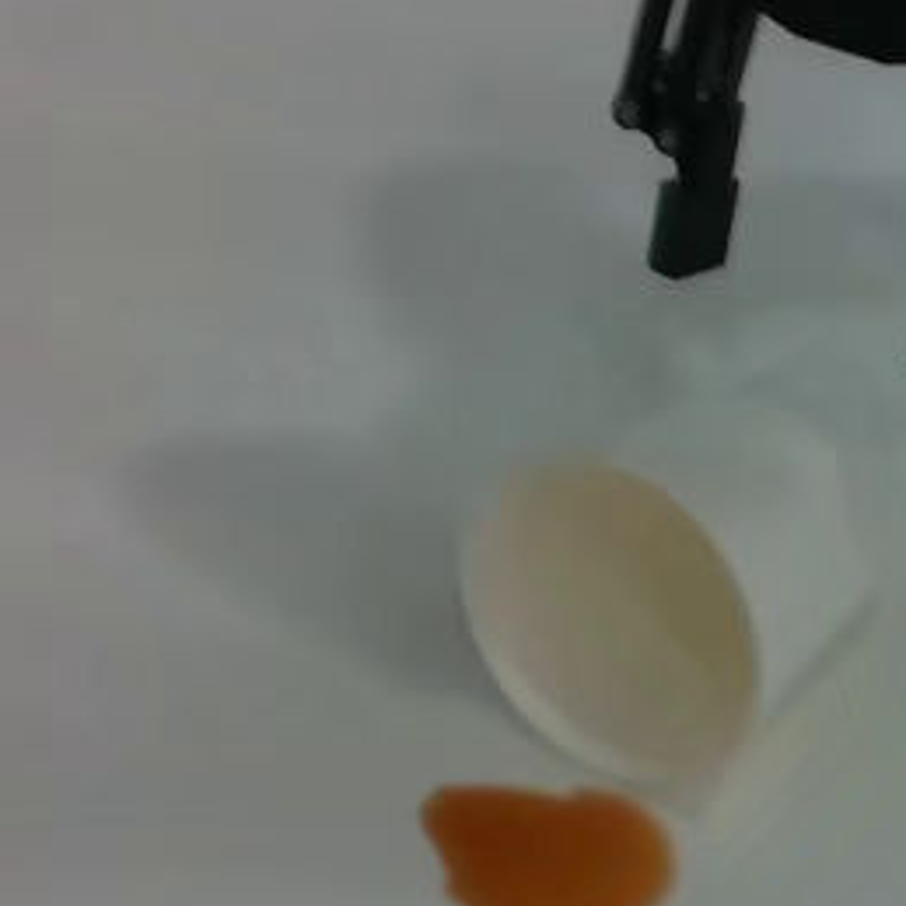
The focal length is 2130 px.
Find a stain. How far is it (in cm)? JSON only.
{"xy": [550, 865], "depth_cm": 41.1}
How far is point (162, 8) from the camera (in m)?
0.663
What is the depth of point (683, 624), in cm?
42.4
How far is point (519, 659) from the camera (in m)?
0.438
